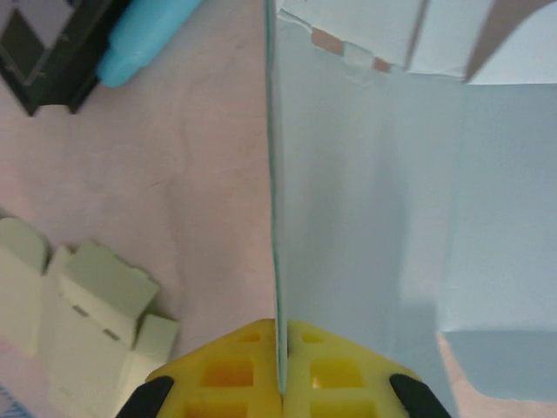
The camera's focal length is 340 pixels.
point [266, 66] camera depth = 23.5 cm.
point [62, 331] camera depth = 39.2 cm.
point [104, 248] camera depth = 35.7 cm.
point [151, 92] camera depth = 28.1 cm.
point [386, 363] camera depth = 6.7 cm.
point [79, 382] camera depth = 40.5 cm.
